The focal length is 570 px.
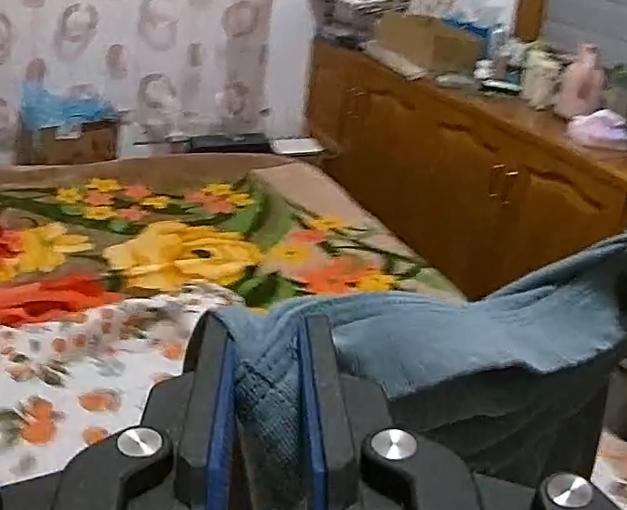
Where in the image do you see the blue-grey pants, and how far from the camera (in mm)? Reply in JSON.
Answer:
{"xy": [466, 341], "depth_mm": 139}

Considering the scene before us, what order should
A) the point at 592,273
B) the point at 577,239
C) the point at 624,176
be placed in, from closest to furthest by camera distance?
the point at 592,273 → the point at 624,176 → the point at 577,239

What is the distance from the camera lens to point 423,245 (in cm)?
185.5

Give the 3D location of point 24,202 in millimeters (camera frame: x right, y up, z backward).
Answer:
(-641, 106, -1163)

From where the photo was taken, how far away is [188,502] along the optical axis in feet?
0.24

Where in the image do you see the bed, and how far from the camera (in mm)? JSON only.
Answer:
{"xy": [97, 239], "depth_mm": 1098}

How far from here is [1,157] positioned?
182.6cm

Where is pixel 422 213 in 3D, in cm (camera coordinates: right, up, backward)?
(35.3, 13.1, -184.0)

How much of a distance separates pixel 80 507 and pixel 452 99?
67.62 inches

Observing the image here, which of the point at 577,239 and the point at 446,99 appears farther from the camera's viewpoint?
the point at 446,99

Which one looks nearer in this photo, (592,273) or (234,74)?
(592,273)

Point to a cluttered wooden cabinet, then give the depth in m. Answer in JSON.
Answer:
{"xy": [515, 164], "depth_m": 1.490}

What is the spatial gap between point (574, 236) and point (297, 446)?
1420 millimetres

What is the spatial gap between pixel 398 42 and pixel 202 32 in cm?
71.7

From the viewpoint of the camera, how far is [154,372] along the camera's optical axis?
0.44 metres

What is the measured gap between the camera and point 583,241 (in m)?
1.34

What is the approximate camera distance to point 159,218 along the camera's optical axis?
1.22m

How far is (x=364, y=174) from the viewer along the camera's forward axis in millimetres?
2067

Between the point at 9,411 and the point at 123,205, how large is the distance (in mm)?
925

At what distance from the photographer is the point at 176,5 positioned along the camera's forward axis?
188.2 cm
